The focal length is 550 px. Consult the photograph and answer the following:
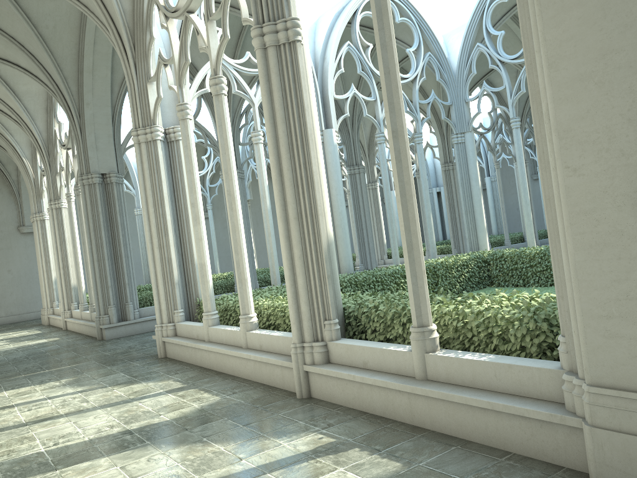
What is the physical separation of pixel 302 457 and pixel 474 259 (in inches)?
379

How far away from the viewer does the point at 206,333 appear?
8.49 m

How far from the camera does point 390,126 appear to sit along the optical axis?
476cm

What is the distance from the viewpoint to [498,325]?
487 centimetres

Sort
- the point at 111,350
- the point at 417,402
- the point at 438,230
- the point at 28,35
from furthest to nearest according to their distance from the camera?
the point at 438,230 > the point at 28,35 > the point at 111,350 > the point at 417,402

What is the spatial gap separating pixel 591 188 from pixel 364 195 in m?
15.2

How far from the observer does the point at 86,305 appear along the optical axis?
16.1m

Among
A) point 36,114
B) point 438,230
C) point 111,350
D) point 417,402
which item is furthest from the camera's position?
point 438,230

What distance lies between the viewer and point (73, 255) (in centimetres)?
1754

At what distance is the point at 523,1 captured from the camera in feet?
11.9

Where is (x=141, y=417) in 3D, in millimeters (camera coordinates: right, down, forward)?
(-1924, 1944, 5996)

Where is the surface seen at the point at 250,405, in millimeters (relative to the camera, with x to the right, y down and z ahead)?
(-732, 1788, 5927)

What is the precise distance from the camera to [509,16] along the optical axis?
14546mm

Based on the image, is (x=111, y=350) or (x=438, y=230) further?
(x=438, y=230)

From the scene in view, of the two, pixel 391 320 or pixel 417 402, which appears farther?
pixel 391 320

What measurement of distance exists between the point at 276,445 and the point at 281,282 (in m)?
12.5

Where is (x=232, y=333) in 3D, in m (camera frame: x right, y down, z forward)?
(-1.22, 1.33, 7.79)

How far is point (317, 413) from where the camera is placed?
210 inches

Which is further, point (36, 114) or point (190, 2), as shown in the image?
point (36, 114)

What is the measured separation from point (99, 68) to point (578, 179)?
12689mm

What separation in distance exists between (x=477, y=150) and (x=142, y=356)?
16.6 meters

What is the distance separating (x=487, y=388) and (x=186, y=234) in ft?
22.7

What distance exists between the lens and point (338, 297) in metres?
6.21
